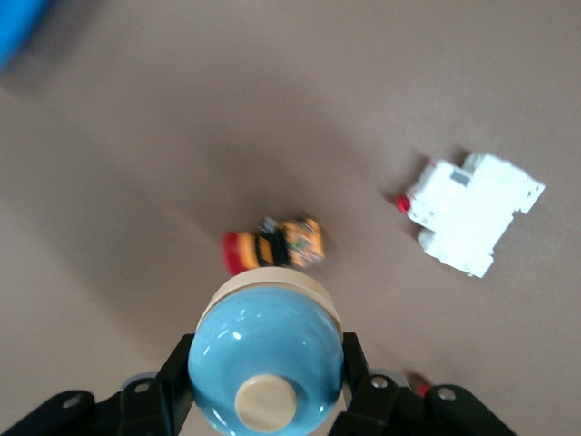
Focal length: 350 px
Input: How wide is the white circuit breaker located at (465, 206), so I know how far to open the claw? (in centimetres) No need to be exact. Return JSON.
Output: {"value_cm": 7}
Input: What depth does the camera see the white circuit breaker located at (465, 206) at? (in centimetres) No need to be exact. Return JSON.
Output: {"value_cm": 23}
